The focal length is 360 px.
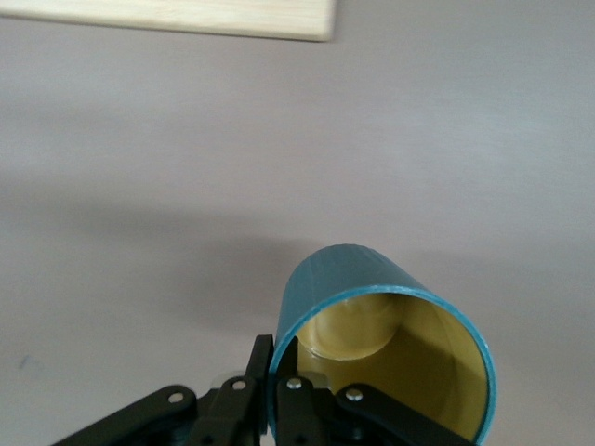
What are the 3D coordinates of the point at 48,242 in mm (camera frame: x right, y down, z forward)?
(-260, 18, 369)

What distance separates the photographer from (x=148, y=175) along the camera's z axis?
350 mm

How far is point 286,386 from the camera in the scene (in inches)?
4.57

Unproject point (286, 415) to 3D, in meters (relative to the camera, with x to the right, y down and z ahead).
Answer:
(-0.003, 0.051, 0.096)

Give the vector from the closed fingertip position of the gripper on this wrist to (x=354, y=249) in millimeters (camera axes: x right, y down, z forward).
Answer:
(42, -46, 38)

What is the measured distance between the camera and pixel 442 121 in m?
0.322

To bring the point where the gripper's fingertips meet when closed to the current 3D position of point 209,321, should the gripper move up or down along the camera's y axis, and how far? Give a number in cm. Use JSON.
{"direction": "down", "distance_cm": 3.9}

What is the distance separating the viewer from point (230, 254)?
0.354m

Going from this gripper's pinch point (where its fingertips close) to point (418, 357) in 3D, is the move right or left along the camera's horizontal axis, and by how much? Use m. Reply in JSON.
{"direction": "right", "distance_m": 0.071}

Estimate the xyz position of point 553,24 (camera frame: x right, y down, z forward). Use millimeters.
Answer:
(216, -170, 303)

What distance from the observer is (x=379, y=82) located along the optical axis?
1.055 feet

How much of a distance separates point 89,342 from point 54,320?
4.5cm

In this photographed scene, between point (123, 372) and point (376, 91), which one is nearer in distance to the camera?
point (376, 91)

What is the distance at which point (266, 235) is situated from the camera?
0.349 metres

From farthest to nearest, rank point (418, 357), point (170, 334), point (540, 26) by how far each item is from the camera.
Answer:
point (170, 334)
point (540, 26)
point (418, 357)

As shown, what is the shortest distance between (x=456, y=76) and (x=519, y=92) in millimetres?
56

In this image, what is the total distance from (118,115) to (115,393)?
294 mm

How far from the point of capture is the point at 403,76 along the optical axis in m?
0.319

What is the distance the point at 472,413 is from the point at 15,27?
0.475 meters

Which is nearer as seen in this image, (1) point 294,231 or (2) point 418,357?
(2) point 418,357

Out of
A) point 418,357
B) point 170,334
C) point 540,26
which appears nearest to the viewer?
point 418,357

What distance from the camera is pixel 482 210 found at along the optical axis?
329 millimetres

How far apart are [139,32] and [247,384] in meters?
0.342

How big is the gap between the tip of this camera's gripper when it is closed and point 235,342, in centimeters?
21.9

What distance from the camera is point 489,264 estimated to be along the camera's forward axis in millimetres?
335

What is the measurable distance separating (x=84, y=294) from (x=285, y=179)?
24.5 cm

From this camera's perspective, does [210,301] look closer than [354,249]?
No
